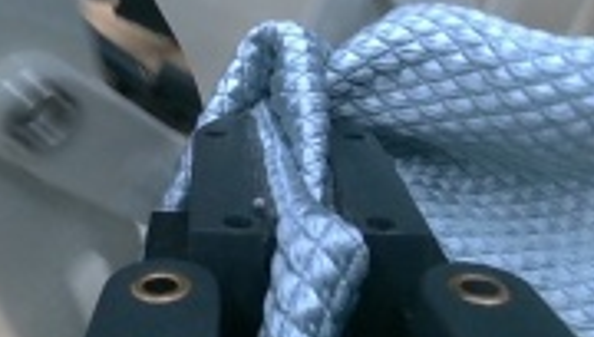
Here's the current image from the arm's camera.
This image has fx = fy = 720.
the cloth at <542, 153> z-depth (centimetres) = 11.3
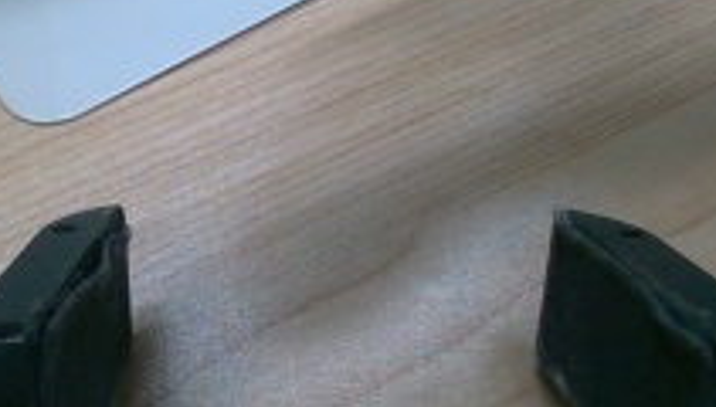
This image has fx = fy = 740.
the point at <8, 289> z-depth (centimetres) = 6.8
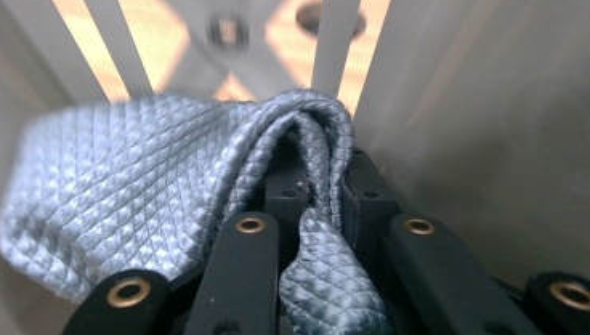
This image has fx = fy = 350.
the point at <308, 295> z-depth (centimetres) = 6.7
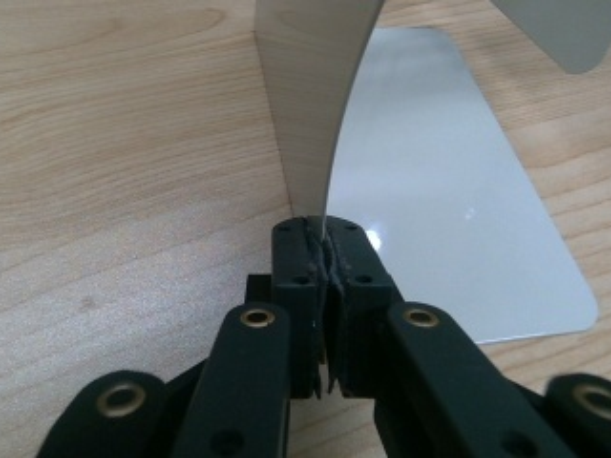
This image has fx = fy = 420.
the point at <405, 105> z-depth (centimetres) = 16.1
